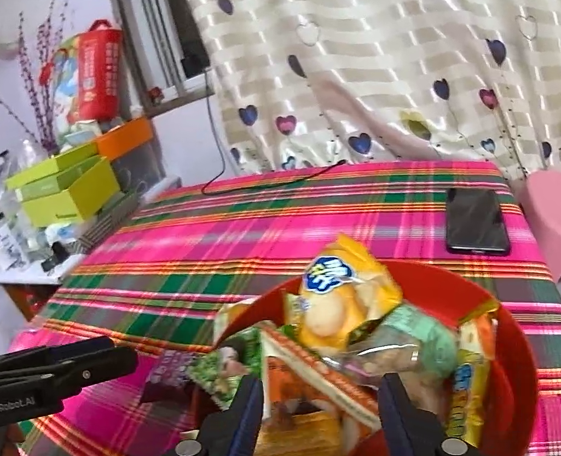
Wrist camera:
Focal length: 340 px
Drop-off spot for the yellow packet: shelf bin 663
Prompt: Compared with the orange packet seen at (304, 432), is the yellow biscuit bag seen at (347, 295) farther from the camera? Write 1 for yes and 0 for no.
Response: 1

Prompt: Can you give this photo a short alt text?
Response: Robot gripper above colourful packets on a plaid tablecloth

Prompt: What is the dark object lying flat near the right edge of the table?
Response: A phone

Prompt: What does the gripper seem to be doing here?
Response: Picking up packets from a bowl

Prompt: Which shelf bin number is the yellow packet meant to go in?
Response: 663

